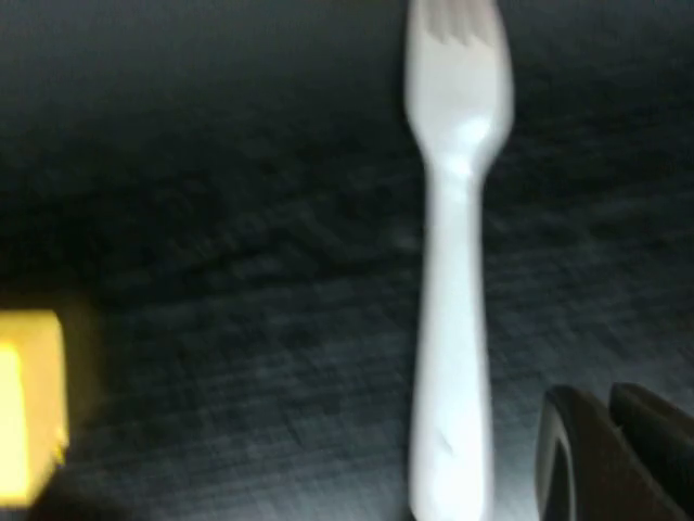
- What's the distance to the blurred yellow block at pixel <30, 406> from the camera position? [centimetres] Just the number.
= 16.4
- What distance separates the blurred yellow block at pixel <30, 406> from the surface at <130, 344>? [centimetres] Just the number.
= 4.2
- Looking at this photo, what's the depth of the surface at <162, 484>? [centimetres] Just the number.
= 20.7
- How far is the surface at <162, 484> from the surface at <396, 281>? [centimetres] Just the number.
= 9.8
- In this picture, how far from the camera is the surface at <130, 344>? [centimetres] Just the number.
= 20.3
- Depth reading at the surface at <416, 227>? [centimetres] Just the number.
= 21.5
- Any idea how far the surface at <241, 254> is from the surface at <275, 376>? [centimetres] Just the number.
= 4.1
